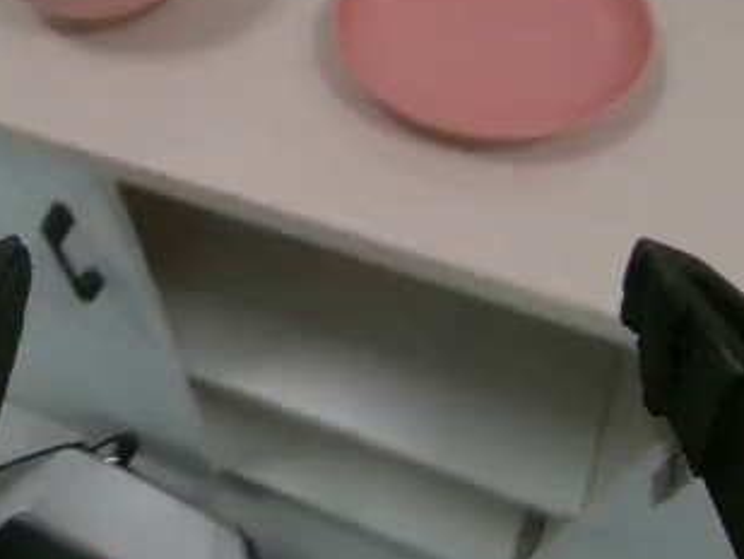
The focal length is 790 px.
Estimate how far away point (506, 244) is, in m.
0.373
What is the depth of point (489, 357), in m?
0.722
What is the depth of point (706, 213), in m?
0.373
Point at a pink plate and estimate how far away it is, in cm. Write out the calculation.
Pixel: (492, 15)
Opposite edges: (338, 32), (651, 32)
Span in pixels = 651 - 338 = 313 px
Actual span ≈ 16.7 cm
Distance = focal length * actual span / span in pixels = 790 * 16.7 / 313 = 42.2 cm
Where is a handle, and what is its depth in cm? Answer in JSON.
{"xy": [85, 280], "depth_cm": 57.6}
